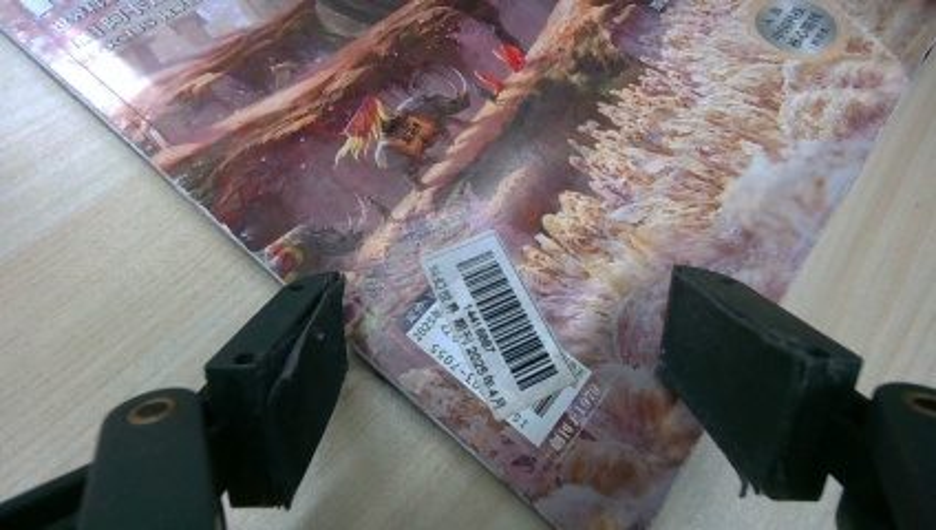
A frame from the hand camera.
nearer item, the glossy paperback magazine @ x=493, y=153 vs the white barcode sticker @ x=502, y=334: white barcode sticker
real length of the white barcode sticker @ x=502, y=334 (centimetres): 4.0
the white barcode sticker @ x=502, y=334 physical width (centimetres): 2.0
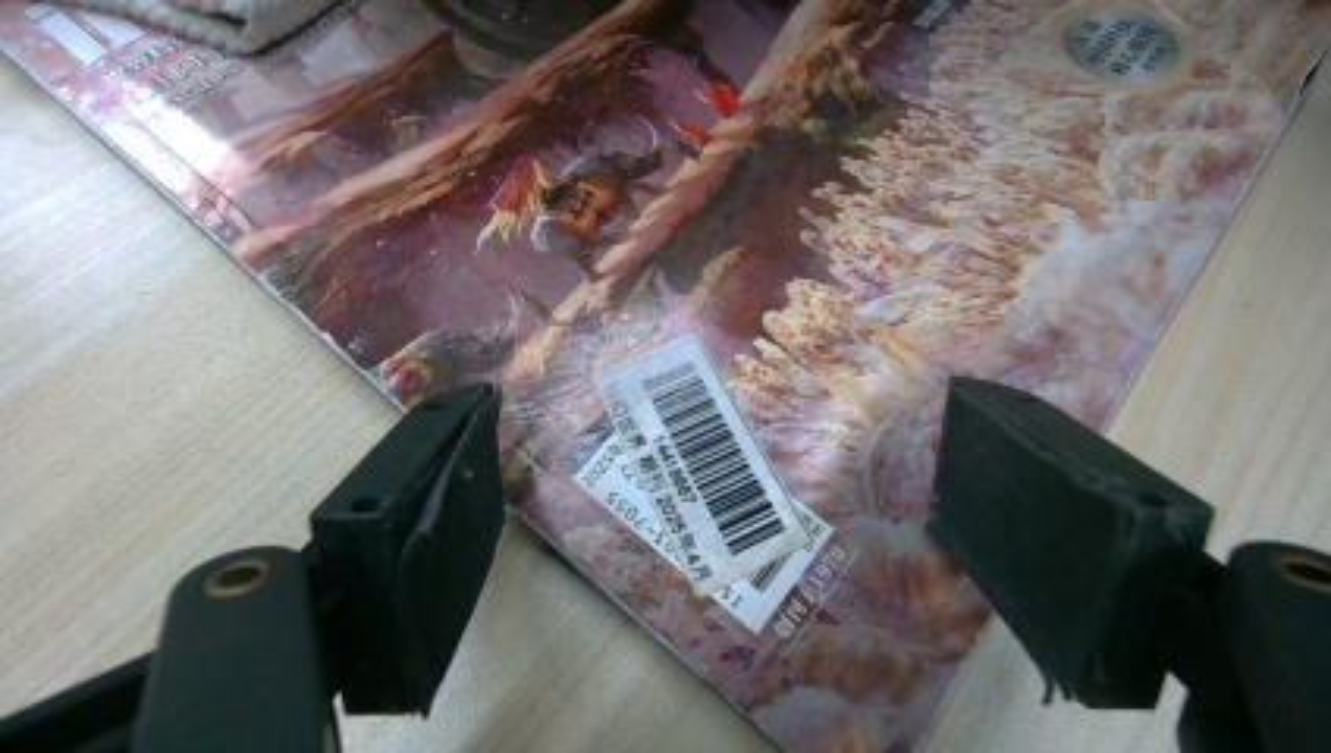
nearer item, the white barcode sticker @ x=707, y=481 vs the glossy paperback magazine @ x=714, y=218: white barcode sticker
